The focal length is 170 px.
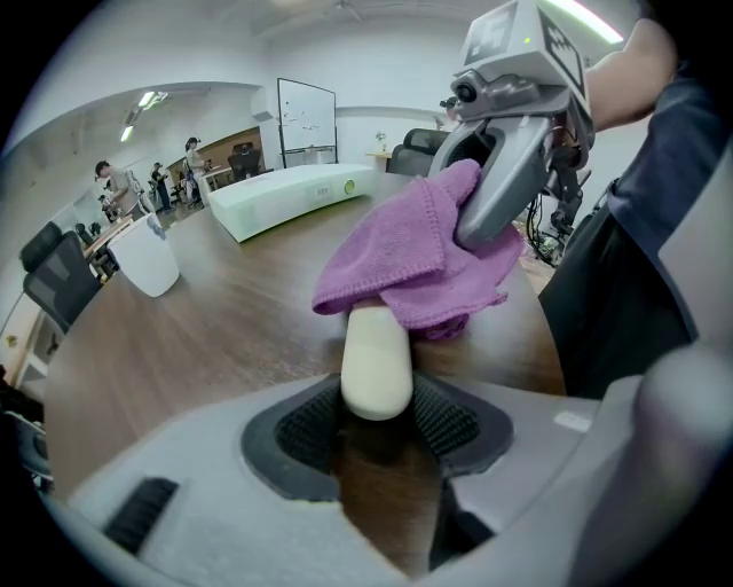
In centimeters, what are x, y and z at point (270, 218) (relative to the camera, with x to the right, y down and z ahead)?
(-16.1, -11.3, 24.0)

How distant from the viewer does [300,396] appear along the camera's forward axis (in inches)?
2.60

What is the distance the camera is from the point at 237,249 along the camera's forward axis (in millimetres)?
214

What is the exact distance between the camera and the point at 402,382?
0.09 meters

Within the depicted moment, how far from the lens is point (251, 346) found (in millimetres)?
119

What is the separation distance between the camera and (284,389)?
0.07 m

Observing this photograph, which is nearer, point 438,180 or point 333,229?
point 438,180

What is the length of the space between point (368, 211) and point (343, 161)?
125.31 inches

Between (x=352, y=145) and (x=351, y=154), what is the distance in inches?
6.23

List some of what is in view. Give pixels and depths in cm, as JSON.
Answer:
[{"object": "fan", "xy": [378, 361], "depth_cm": 8.9}]

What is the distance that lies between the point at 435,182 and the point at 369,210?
246mm

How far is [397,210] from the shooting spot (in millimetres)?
94

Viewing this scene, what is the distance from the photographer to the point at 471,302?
0.09 meters

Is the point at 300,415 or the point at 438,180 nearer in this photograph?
the point at 300,415

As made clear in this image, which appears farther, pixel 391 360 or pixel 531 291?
pixel 531 291

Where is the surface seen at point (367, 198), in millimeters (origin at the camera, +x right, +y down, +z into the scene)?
(-12, -208, 368)

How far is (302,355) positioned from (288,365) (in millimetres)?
13

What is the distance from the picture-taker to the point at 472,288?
9.1cm
